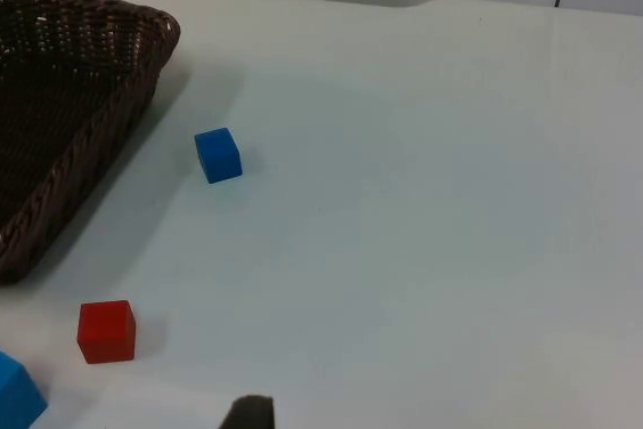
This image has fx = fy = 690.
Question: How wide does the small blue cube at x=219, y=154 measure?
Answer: roughly 3.1 centimetres

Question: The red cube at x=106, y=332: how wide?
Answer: roughly 3.5 centimetres

